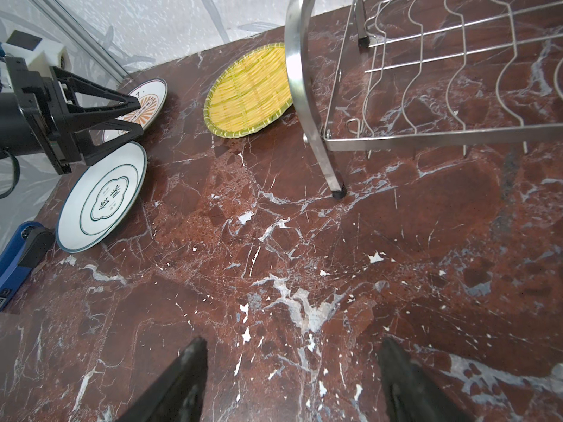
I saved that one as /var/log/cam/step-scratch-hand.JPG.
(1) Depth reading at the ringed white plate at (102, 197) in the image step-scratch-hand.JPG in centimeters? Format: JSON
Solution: {"answer_cm": 44.3}
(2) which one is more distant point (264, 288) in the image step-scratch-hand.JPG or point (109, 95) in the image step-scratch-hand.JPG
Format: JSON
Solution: {"answer": "point (109, 95) in the image step-scratch-hand.JPG"}
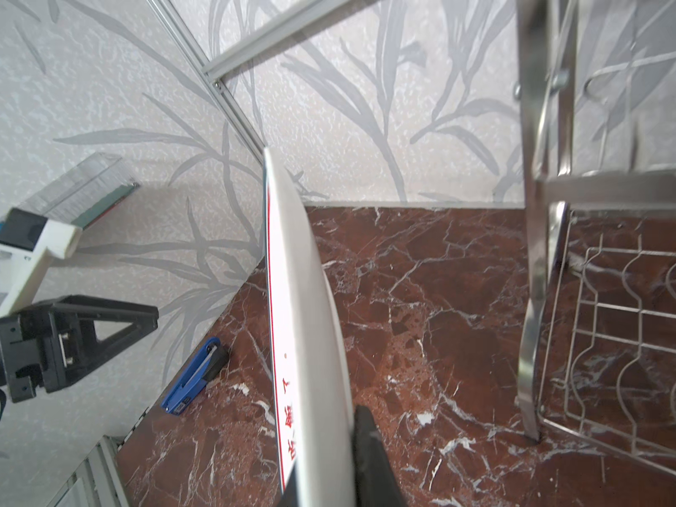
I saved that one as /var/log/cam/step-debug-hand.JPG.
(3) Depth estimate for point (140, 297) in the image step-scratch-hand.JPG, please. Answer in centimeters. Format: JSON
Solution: {"answer_cm": 30.9}
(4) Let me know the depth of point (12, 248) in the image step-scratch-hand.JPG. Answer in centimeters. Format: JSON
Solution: {"answer_cm": 44.7}
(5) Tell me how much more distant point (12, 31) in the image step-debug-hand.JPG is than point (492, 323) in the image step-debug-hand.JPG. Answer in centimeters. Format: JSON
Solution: {"answer_cm": 7.9}
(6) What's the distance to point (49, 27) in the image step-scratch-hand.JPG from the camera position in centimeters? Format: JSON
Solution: {"answer_cm": 59.7}
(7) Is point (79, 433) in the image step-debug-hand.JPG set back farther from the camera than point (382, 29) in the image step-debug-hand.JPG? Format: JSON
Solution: {"answer": true}
